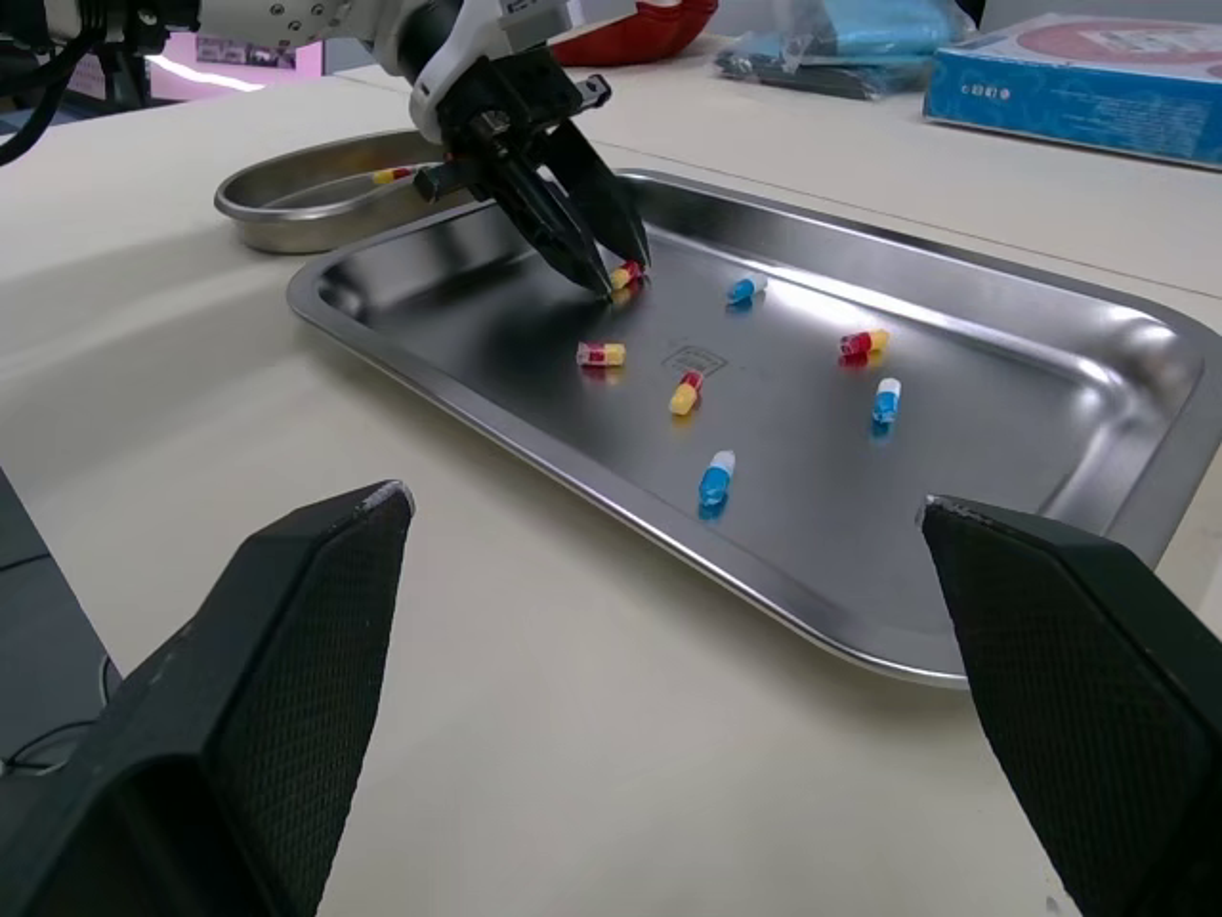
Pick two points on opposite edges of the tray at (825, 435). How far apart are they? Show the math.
Actual size ≈ 29.5 cm
Endpoints: (290, 293), (1175, 529)
Size in pixels = sqrt((1175 - 290)^2 + (529 - 293)^2) = 916 px
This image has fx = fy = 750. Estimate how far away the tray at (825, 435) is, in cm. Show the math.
Depth = focal length * actual size / size in pixels = 750 * 29.5 / 916 = 24.2 cm
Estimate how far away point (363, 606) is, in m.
0.084
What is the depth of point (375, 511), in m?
0.090
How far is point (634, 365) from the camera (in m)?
0.287
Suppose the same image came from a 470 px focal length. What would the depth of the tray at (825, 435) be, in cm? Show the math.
Depth = focal length * actual size / size in pixels = 470 * 29.5 / 916 = 15.1 cm
